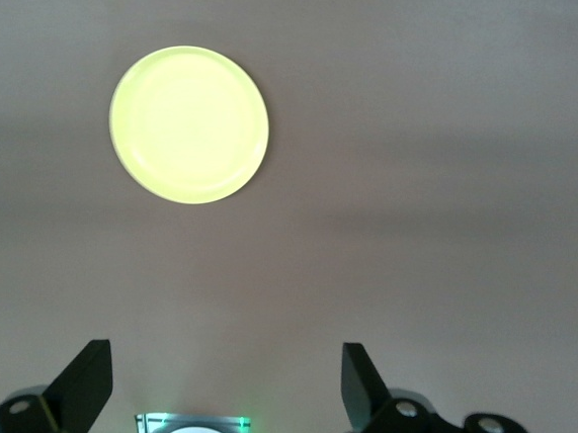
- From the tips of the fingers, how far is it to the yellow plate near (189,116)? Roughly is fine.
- I'd put it at 0.36 metres.
